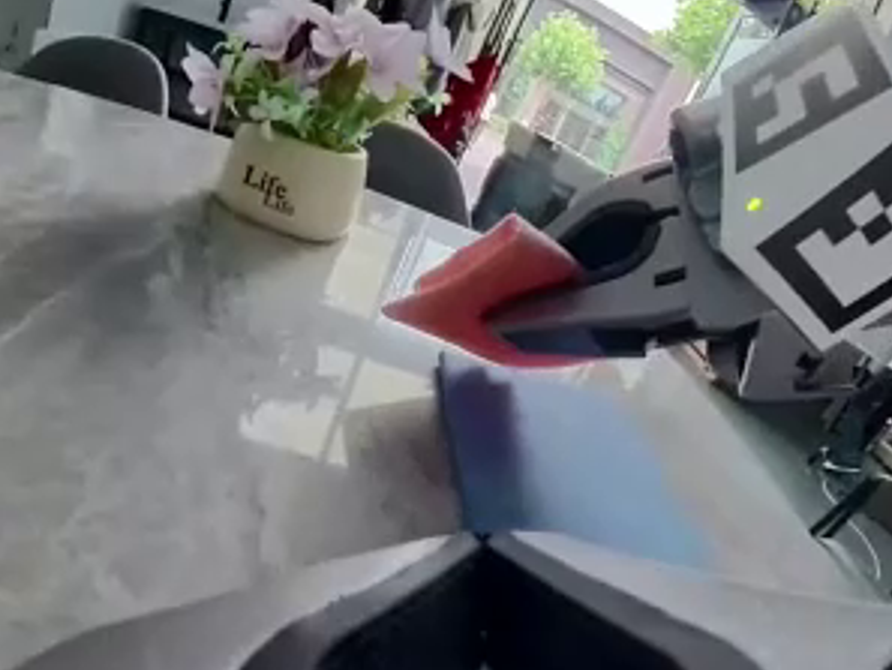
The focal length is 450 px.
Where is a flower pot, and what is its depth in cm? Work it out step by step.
Pixel: (292, 187)
Edge pixels: (279, 230), (302, 142)
Size in pixels = √((302 - 279)² + (230 - 142)²) = 91 px
True size ≈ 7.3 cm
Depth = focal length · true size / size in pixels = 450 · 7.3 / 91 = 36.1 cm
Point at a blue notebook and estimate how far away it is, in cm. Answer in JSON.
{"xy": [545, 455], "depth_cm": 24.7}
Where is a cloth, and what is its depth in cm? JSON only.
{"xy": [512, 262], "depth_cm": 19.3}
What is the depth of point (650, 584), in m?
0.075
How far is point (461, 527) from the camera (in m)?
0.190
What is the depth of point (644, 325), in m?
0.165
